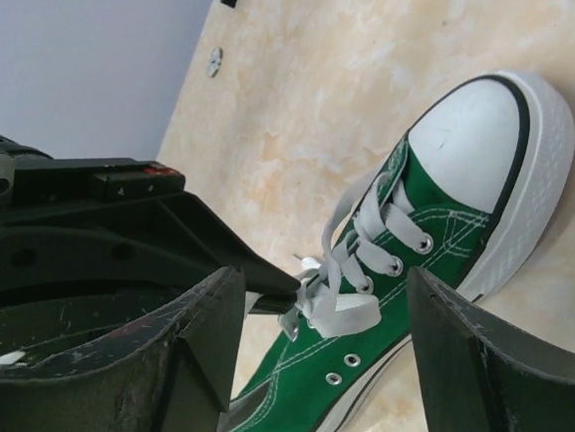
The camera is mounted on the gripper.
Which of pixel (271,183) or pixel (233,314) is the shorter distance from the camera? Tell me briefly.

Pixel (233,314) sits closer.

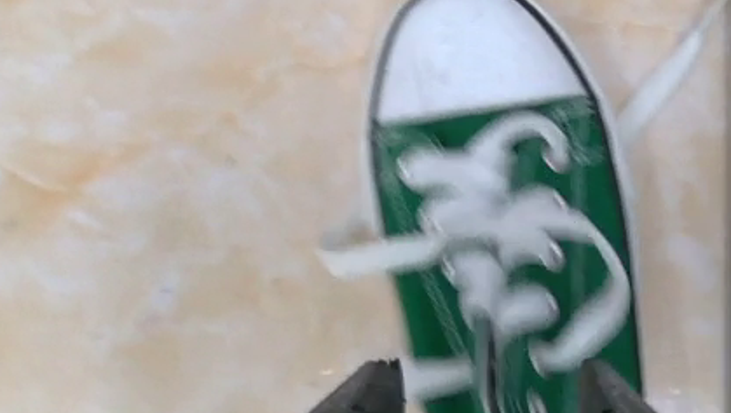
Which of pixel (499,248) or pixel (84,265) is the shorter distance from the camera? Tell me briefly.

Pixel (499,248) sits closer.

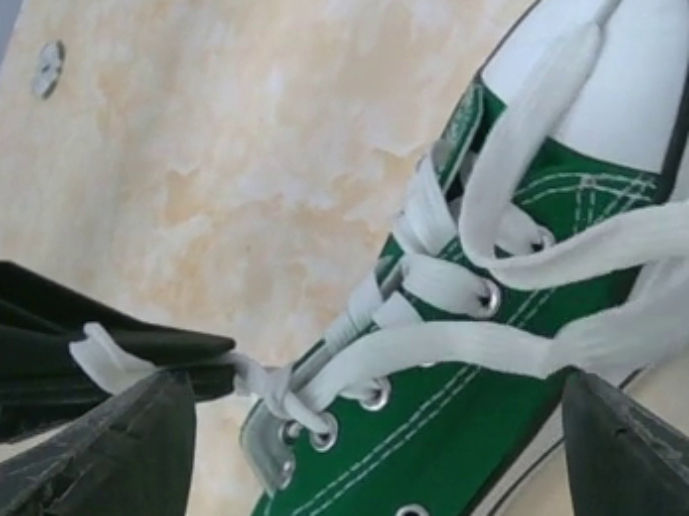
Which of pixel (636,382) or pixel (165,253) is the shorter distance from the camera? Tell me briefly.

Pixel (636,382) sits closer.

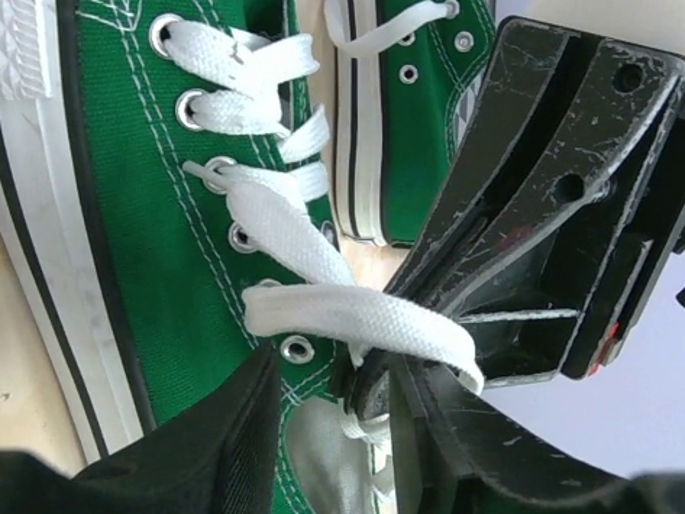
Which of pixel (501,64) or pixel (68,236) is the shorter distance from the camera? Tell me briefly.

Pixel (68,236) sits closer.

